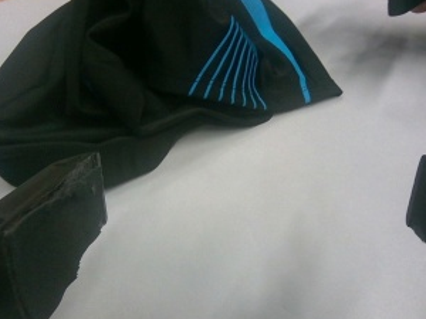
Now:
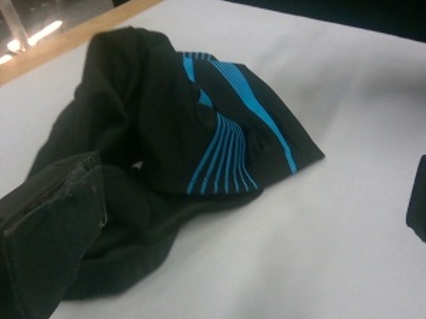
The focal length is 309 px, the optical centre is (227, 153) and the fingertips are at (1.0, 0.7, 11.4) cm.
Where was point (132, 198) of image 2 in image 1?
[126, 85]
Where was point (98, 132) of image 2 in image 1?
[97, 14]
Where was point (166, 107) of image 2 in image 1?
out of view
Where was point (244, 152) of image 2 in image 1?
[256, 70]
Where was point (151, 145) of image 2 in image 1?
[154, 32]
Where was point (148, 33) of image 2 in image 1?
out of view
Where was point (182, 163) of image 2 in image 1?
[187, 59]
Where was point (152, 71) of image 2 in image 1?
out of view
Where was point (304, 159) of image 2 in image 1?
[319, 91]
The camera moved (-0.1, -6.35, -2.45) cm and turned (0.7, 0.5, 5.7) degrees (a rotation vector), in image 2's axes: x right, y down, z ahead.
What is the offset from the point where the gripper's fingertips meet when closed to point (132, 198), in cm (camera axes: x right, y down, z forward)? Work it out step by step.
In image 1: (126, 85)
Lens distortion: small
Corrected for the turn = (126, 85) rotated by (-0.7, -0.5, -5.7) degrees = (117, 99)
Disparity in y = 99 − 198 = -99 px
Pixels from centre = 99 − 153 = -54 px
Depth = (focal length × move down − pixels from centre × move ahead) ÷ disparity = (309 × (-6.35) − (-54) × (-2.45)) ÷ (-99) = (-1962.15 − 132.3) ÷ (-99) = -2094.45 ÷ (-99) = 21.2 cm
Right of the camera = (x − centre x) × depth ÷ focal length = (132 − 227) × 21.2 ÷ 309 = -6.5 cm
Down from the camera = (y − centre y) × depth ÷ focal length = (198 − 153) × 21.2 ÷ 309 = 3.1 cm
Offset = (right, down, depth) − fingertips = (-6.5, 3.1, 21.2) − (1.0, 0.7, 11.4) = (-7.5, 2.4, 9.8) cm
Would closing now pinch that exact spot? no
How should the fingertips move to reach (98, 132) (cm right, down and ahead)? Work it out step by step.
In image 1: (97, 14)
Lens distortion: small
Corrected for the turn = (97, 14) rotated by (-0.7, -0.5, -5.7) degrees = (82, 32)
Disparity in y = 32 − 132 = -100 px
Pixels from centre = 32 − 153 = -121 px
Depth = (focal length × move down − pixels from centre × move ahead) ÷ disparity = (309 × (-6.35) − (-121) × (-2.45)) ÷ (-100) = (-1962.15 − 296.45) ÷ (-100) = -2258.6 ÷ (-100) = 22.6 cm
Right of the camera = (x − centre x) × depth ÷ focal length = (98 − 227) × 22.6 ÷ 309 = -9.4 cm
Down from the camera = (y − centre y) × depth ÷ focal length = (132 − 153) × 22.6 ÷ 309 = -1.5 cm
Offset = (right, down, depth) − fingertips = (-9.4, -1.5, 22.6) − (1.0, 0.7, 11.4) = (-10.4, -2.2, 11.2) cm
Would closing now pinch that exact spot? no
